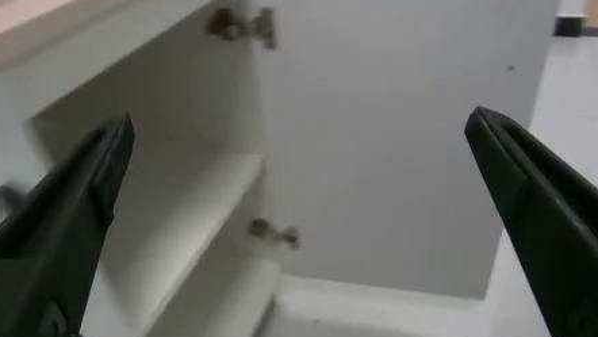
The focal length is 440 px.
Checking: how far is point (579, 110) from my camera right now? A rough figure will do. 141 cm.
Checking: how far is point (149, 10) from my camera right now? A rough figure will do. 43 cm.
Checking: how far is point (531, 257) from my camera right now? A rough figure will do. 11 cm.
Checking: how far is point (398, 184) from my camera right now? A rough figure will do. 73 cm.
